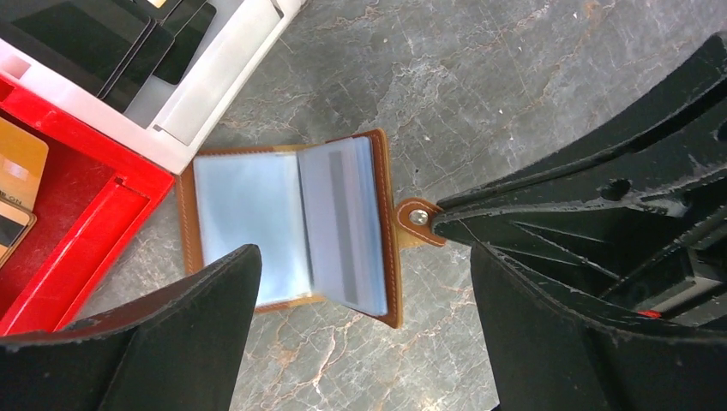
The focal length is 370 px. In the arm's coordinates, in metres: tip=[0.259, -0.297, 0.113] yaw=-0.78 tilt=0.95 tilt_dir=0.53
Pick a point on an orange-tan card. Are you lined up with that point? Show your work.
Orange-tan card: pixel (23, 149)
Going straight down, the gripper lands at: (329, 242)
Gap right in the picture ~ -0.142 m
Gap up in the picture ~ 0.047 m
Picture right, in the arm's axes = (cos(yaw), sin(yaw)) = (cos(-0.78), sin(-0.78)) = (0.711, -0.703)
Picture up, in the arm's axes = (-sin(yaw), cos(yaw)) = (0.703, 0.711)
Move = gap right * picture right + gap up * picture up = -0.142 * (0.711, -0.703) + 0.047 * (0.703, 0.711) = (-0.068, 0.133) m
Target = tip + move = (0.259, -0.297) + (-0.068, 0.133) = (0.191, -0.164) m
Length of the move = sqrt((-0.068)**2 + 0.133**2) = 0.149 m
Lined up (within 0.02 m)? 0.149 >= 0.02, so no
